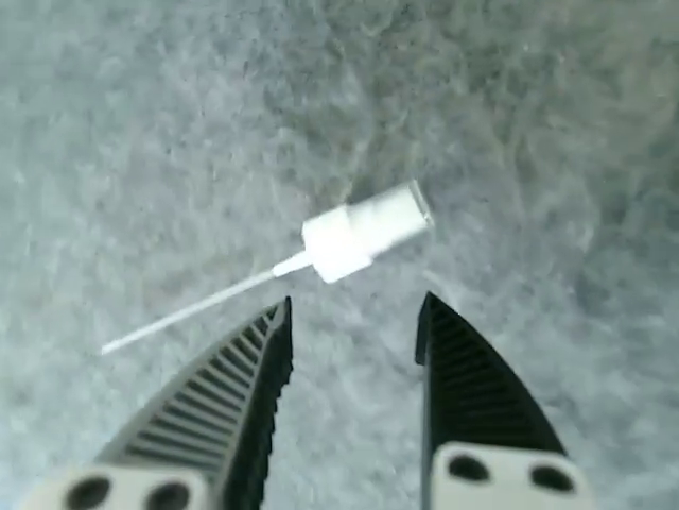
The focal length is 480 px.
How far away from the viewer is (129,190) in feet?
0.615

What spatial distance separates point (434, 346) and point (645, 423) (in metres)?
0.108

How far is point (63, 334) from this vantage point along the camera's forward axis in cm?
21.2

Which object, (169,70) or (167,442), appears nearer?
(167,442)

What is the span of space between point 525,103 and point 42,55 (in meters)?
0.178

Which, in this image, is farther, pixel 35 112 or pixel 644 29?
pixel 35 112

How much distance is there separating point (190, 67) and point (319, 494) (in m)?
0.176

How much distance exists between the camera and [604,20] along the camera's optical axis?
0.461 feet

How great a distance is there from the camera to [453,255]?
0.166 m

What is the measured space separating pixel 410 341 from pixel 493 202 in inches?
2.28

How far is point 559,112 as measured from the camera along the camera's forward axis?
0.149 meters

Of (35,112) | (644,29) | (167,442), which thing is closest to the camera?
(167,442)

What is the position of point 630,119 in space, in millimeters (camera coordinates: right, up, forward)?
(88, 43, 145)

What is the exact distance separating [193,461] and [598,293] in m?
0.137

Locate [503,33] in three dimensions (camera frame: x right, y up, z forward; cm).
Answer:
(5.0, 6.9, 14.7)

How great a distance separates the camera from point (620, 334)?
0.160m

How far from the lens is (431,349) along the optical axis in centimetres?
10.9

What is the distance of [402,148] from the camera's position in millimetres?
161

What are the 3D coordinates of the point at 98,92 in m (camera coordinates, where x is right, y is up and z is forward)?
(-0.091, 0.063, 0.181)

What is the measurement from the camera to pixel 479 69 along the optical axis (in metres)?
0.151

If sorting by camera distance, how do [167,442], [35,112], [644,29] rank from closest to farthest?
[167,442], [644,29], [35,112]

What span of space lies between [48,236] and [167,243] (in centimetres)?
5.5

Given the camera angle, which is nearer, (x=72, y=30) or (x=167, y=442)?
(x=167, y=442)
